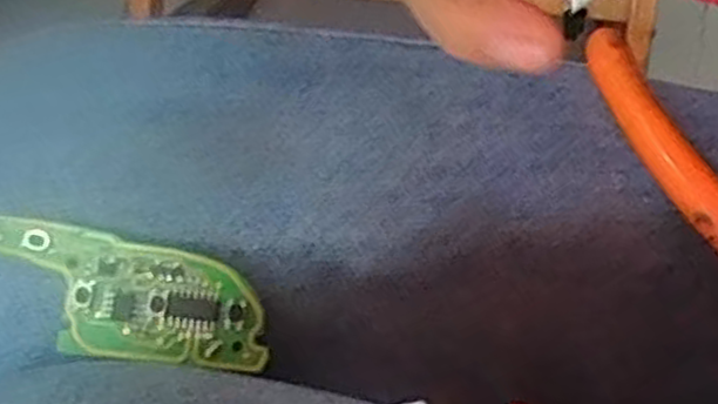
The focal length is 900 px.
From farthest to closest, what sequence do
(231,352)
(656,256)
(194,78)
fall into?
(656,256) → (194,78) → (231,352)

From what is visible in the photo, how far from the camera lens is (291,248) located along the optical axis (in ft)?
0.590

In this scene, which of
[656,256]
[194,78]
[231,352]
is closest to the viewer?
[231,352]

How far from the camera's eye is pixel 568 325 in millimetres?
205

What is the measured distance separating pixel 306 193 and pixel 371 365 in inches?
1.51

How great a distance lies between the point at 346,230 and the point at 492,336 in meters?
0.042

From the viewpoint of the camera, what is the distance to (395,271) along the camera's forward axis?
18.7cm

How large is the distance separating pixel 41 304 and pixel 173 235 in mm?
28

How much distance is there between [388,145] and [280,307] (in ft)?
0.137

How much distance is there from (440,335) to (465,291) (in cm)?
1.1

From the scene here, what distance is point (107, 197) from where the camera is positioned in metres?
0.172

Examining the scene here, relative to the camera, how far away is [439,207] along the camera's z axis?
0.629ft

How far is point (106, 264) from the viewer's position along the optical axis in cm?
16.6

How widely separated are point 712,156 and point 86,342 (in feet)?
0.527

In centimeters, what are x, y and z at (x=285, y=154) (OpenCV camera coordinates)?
(-1.5, -1.0, 18.4)

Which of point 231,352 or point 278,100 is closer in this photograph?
point 231,352

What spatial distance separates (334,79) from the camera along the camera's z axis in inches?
7.87

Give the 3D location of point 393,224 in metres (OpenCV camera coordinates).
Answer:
(0.007, 0.005, 0.187)

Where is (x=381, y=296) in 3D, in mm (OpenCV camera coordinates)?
(5, 20, 186)

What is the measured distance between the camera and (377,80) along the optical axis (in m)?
0.203

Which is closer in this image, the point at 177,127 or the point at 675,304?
the point at 177,127

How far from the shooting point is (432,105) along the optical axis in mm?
202

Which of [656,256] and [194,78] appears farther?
[656,256]
